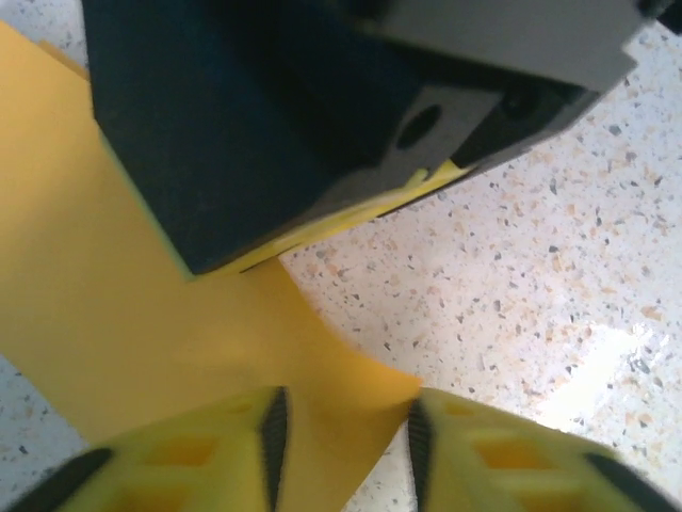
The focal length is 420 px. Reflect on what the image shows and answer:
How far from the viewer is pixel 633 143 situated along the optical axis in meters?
0.14

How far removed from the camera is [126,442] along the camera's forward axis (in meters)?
0.07

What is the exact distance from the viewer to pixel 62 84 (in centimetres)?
14.8

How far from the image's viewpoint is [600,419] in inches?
4.94

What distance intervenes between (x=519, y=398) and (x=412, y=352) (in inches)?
1.40

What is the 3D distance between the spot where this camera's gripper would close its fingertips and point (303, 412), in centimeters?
4.6

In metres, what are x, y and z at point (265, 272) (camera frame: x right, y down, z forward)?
(-0.025, 0.006, 0.141)

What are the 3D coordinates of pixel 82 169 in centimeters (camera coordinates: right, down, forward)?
(-9.3, -3.1, 14.8)

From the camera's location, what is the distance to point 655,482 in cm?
12.1

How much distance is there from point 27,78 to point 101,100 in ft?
0.38

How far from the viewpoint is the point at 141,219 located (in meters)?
0.15

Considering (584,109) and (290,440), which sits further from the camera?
(290,440)

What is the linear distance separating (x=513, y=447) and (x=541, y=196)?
0.312 ft

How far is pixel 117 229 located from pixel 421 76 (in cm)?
14.0

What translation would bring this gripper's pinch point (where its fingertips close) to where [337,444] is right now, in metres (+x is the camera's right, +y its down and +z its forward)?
(-0.002, 0.026, 0.038)

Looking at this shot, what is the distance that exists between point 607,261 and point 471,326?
0.05 meters

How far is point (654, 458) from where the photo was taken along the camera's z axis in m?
0.12

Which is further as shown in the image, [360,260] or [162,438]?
[360,260]

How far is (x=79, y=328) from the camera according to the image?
0.14 m

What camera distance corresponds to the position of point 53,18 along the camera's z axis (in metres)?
0.17

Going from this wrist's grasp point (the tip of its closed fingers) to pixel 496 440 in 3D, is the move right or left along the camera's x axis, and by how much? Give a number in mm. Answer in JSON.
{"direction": "right", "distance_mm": 25}

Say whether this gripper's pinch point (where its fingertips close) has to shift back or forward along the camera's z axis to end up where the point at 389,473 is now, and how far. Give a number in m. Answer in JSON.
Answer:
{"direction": "forward", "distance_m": 0.036}

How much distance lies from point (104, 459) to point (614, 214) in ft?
0.50

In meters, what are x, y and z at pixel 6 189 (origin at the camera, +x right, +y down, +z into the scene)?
(-0.117, -0.023, 0.144)

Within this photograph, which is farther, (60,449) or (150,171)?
(60,449)
